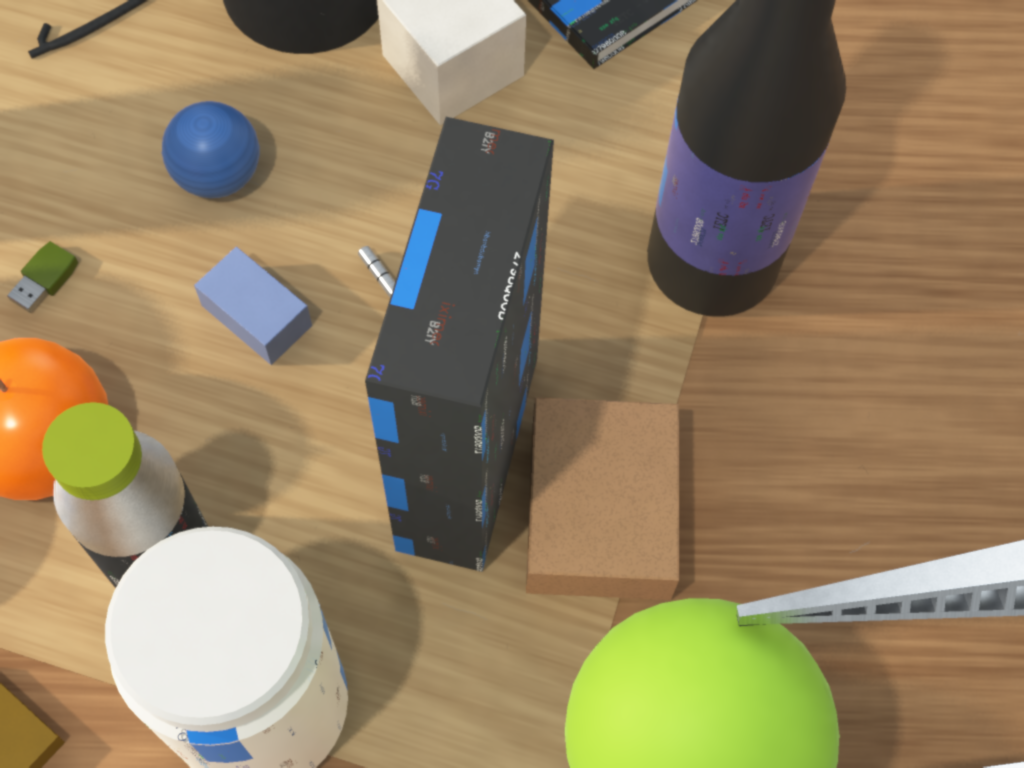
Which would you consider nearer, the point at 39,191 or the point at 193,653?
the point at 193,653

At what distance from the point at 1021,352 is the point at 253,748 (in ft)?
1.235

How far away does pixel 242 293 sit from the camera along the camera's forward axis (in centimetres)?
65.8

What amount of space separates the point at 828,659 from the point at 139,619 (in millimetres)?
281

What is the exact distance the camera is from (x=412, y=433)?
0.504 metres

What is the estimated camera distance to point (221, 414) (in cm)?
65.8

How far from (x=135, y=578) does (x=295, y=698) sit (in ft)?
0.213

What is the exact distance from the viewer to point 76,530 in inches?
21.07

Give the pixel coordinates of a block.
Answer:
(253, 305)

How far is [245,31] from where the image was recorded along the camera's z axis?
732mm

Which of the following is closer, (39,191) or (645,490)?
(645,490)

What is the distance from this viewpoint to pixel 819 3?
1.650 feet

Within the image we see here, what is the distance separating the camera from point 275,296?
0.658m

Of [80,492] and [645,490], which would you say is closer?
[80,492]

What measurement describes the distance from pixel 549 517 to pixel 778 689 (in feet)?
0.592

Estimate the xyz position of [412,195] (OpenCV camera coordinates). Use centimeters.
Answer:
(-4.5, -8.6, 70.3)

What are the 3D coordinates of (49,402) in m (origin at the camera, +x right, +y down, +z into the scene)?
(-0.180, 0.007, 0.598)

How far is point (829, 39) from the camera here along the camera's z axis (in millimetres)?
532

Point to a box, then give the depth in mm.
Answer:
(604,499), 614 mm
